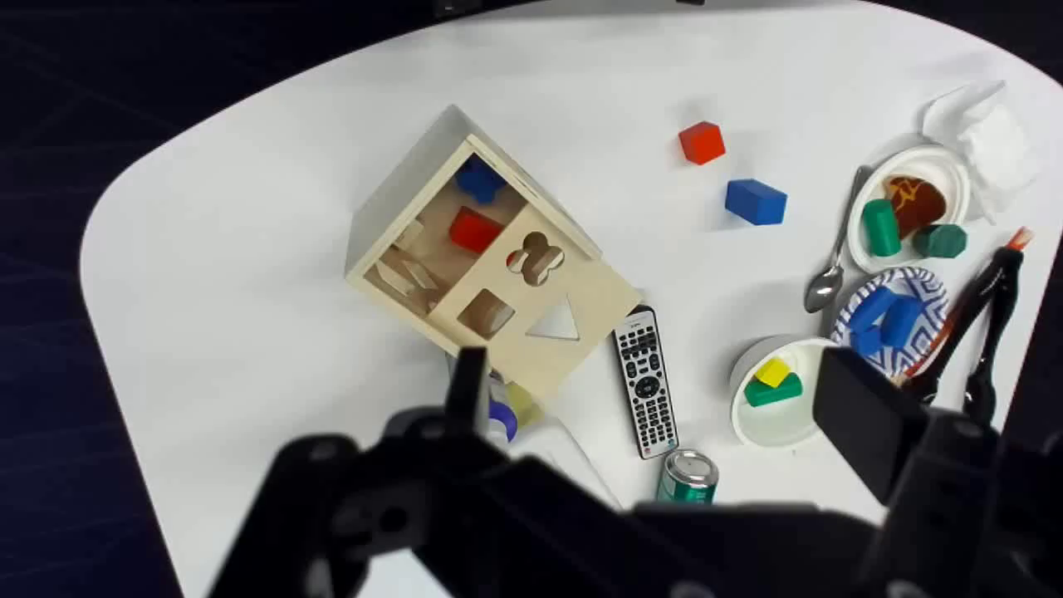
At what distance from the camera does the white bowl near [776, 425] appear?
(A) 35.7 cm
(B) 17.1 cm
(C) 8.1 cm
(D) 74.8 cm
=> D
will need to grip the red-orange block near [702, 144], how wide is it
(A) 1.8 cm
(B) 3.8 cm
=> B
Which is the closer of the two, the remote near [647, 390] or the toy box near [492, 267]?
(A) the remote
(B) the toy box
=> B
